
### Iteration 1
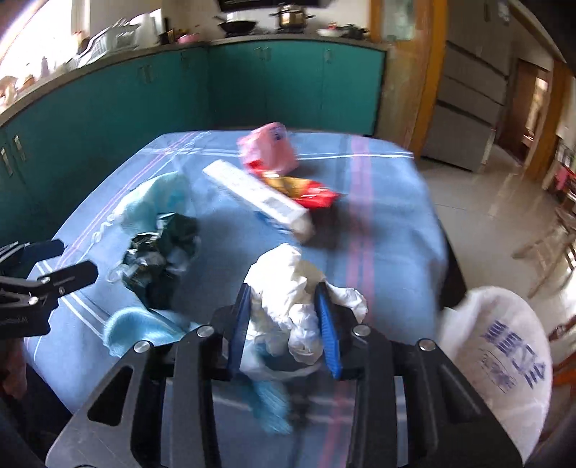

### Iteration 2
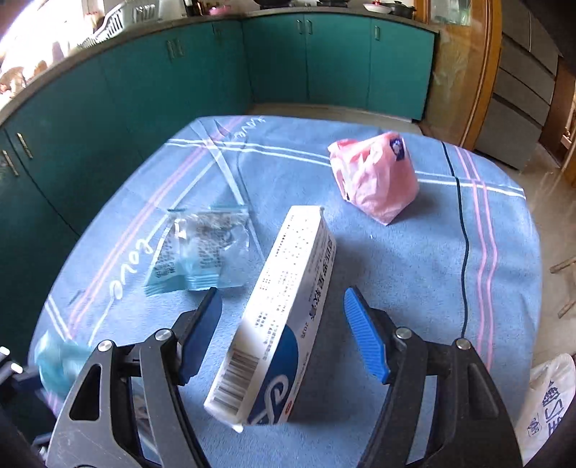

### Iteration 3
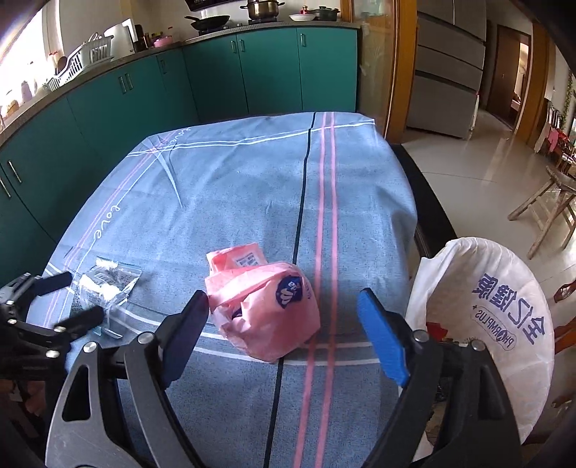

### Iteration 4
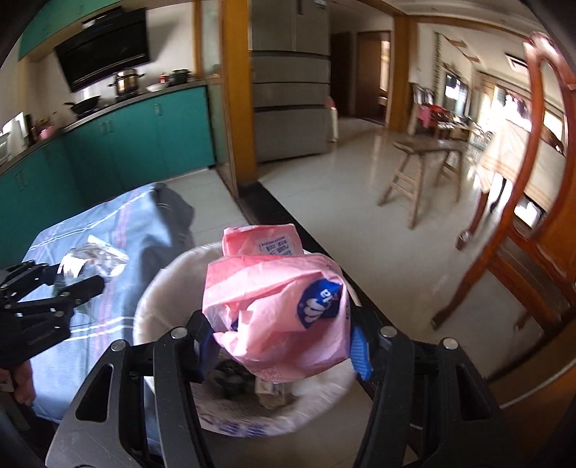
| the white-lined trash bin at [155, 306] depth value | 9.4 in |
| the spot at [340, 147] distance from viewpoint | 89.1 in |
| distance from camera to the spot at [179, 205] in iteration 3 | 10.1 in |
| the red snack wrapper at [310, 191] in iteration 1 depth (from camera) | 7.9 in |
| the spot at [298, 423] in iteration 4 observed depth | 5.6 in |
